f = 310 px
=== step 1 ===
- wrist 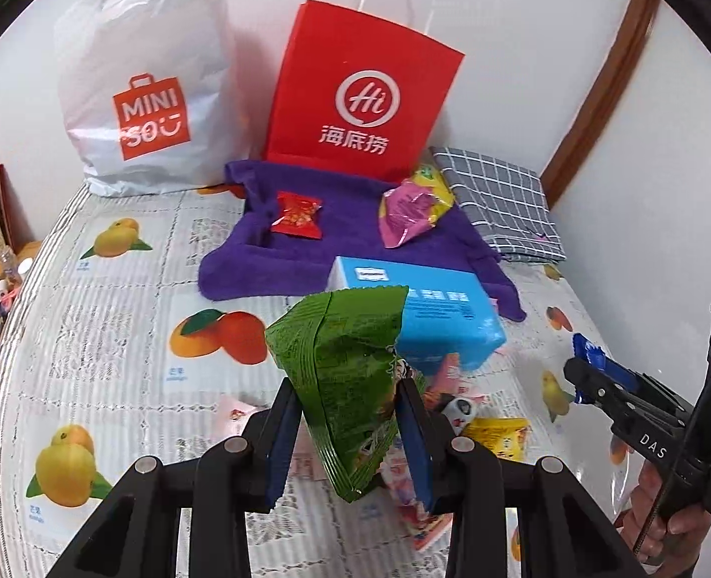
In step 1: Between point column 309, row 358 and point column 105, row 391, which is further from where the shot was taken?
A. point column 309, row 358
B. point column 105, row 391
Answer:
B. point column 105, row 391
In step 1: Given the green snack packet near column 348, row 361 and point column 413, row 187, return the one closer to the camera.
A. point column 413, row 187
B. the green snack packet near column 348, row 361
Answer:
B. the green snack packet near column 348, row 361
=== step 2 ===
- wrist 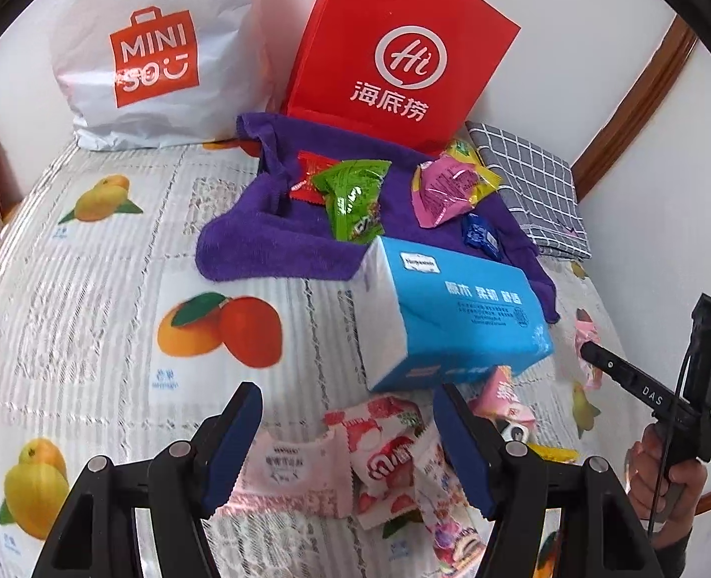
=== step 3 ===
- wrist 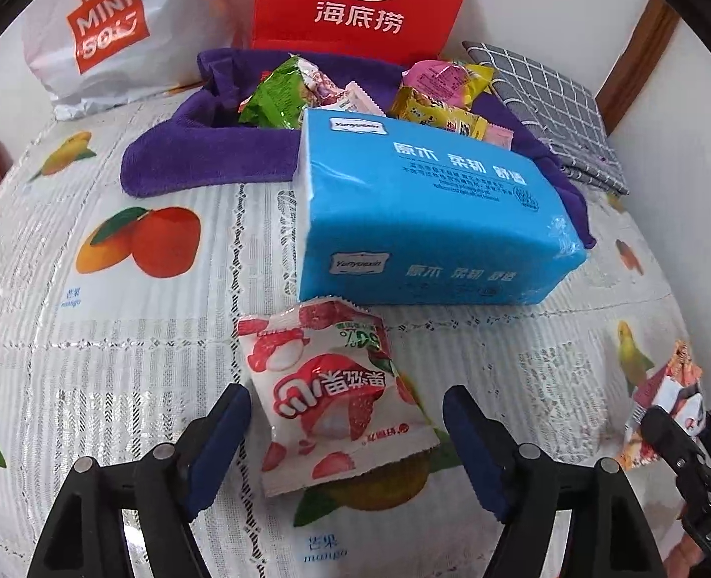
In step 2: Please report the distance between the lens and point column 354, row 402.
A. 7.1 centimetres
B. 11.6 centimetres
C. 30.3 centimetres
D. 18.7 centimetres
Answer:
D. 18.7 centimetres
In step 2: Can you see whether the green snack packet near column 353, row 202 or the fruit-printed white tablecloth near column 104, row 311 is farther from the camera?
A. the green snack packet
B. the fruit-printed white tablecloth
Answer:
A. the green snack packet
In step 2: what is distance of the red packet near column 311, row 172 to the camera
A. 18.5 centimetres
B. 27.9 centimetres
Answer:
B. 27.9 centimetres
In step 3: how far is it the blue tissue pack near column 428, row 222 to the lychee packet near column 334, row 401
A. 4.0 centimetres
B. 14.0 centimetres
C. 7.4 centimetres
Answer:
C. 7.4 centimetres
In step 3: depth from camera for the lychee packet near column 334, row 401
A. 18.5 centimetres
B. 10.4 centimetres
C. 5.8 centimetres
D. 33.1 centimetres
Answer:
B. 10.4 centimetres
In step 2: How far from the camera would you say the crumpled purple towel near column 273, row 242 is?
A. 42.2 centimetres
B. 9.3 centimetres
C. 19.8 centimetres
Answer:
C. 19.8 centimetres
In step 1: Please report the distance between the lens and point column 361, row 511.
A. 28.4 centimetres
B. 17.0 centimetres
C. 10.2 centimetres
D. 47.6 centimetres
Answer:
B. 17.0 centimetres
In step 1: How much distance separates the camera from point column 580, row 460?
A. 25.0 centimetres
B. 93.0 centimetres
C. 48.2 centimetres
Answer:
A. 25.0 centimetres
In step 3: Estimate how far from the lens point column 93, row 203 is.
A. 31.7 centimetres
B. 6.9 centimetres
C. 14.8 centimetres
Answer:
C. 14.8 centimetres
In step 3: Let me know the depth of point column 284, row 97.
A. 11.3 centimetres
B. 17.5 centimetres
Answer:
B. 17.5 centimetres
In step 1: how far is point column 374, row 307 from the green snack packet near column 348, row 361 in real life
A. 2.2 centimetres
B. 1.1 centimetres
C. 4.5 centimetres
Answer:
A. 2.2 centimetres
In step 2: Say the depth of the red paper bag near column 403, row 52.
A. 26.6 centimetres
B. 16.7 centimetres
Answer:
A. 26.6 centimetres
